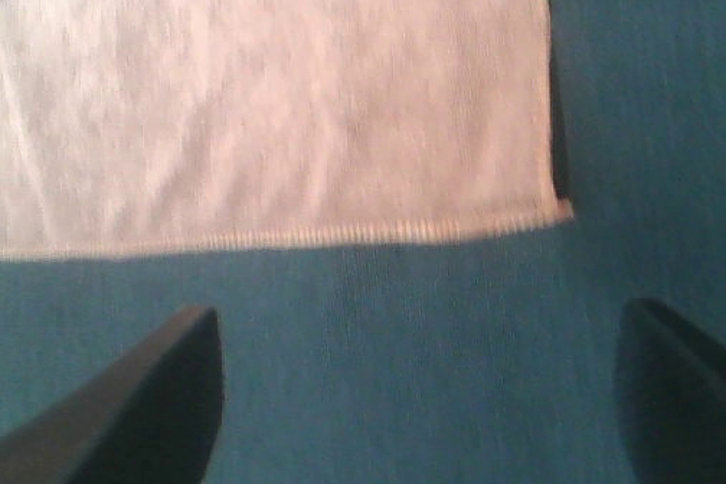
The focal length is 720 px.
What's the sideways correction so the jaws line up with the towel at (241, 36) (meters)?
Should be 0.061 m left.
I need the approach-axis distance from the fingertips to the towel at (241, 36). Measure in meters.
0.169 m more.
